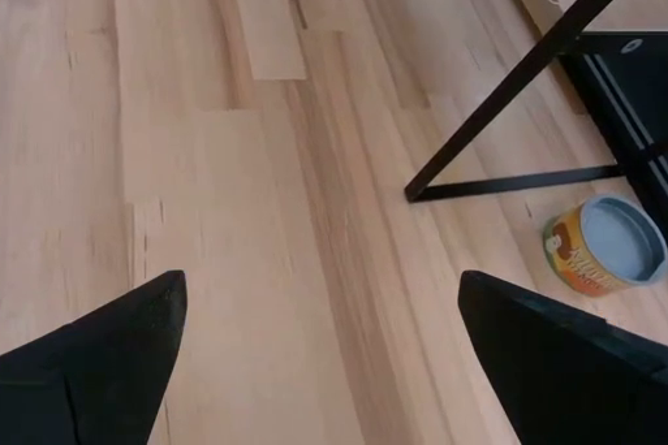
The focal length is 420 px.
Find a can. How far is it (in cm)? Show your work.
Location: (607, 251)
Edge pixels: (551, 264), (658, 228)
Apparent size = sqrt((658 - 551)^2 + (264 - 228)^2) = 113 px
True size: about 7.3 cm
Depth = focal length * true size / apparent size = 420 * 7.3 / 113 = 27.1 cm
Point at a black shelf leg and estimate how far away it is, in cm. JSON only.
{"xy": [473, 126], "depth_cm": 21.7}
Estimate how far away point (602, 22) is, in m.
0.16
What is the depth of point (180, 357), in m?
0.22
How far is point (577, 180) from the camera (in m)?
0.33
